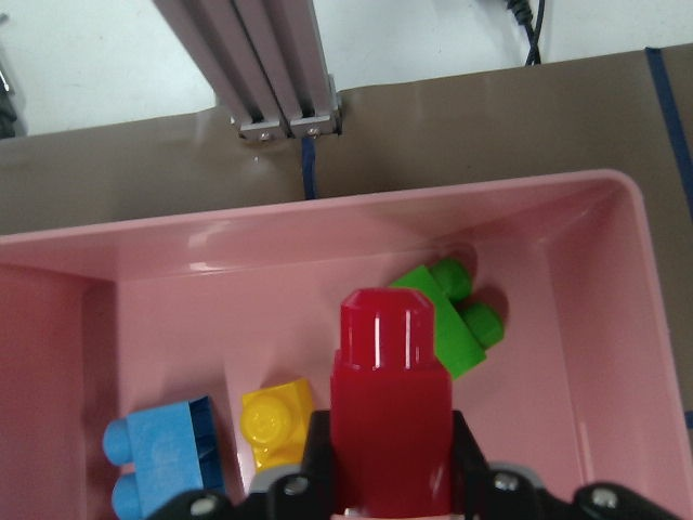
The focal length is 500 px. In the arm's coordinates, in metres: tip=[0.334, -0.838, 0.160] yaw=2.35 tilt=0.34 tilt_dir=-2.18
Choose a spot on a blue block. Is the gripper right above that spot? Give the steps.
Blue block: pixel (169, 441)
Going straight down, the gripper lands at: (385, 441)
Error right in the image: about -0.122 m
Error up in the image: about -0.013 m
Image right, in the arm's axes = (cos(yaw), sin(yaw)) = (cos(2.35), sin(2.35)) = (-0.703, 0.711)
Image up, in the arm's axes = (-sin(yaw), cos(yaw)) = (-0.711, -0.703)
Move = error right * image right + error up * image up = -0.122 * (-0.703, 0.711) + (-0.013) * (-0.711, -0.703) = (0.095, -0.078) m
New position = tip + move = (0.334, -0.838) + (0.095, -0.078) = (0.429, -0.916) m
Distance to move = sqrt(0.095^2 + (-0.078)^2) = 0.123 m
Lined up (within 0.02 m)? 0.123 >= 0.02, so no
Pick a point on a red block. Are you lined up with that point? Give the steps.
Red block: pixel (391, 414)
Going straight down, the gripper lands at: (385, 441)
Error right in the image: about 0.002 m
Error up in the image: about 0.011 m
Image right, in the arm's axes = (cos(yaw), sin(yaw)) = (cos(2.35), sin(2.35)) = (-0.703, 0.711)
Image up, in the arm's axes = (-sin(yaw), cos(yaw)) = (-0.711, -0.703)
Move = error right * image right + error up * image up = 0.002 * (-0.703, 0.711) + 0.011 * (-0.711, -0.703) = (-0.009, -0.006) m
New position = tip + move = (0.334, -0.838) + (-0.009, -0.006) = (0.325, -0.844) m
Distance to move = sqrt((-0.009)^2 + (-0.006)^2) = 0.011 m
Lined up (within 0.02 m)? 0.011 < 0.02, so yes
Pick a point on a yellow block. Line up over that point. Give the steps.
Yellow block: pixel (275, 417)
Going straight down, the gripper lands at: (385, 441)
Error right in the image: about -0.057 m
Error up in the image: about 0.000 m
Image right, in the arm's axes = (cos(yaw), sin(yaw)) = (cos(2.35), sin(2.35)) = (-0.703, 0.711)
Image up, in the arm's axes = (-sin(yaw), cos(yaw)) = (-0.711, -0.703)
Move = error right * image right + error up * image up = -0.057 * (-0.703, 0.711) + 0.000 * (-0.711, -0.703) = (0.040, -0.041) m
New position = tip + move = (0.334, -0.838) + (0.040, -0.041) = (0.374, -0.879) m
Distance to move = sqrt(0.040^2 + (-0.041)^2) = 0.057 m
Already lined up (within 0.02 m)? 0.057 >= 0.02, so no
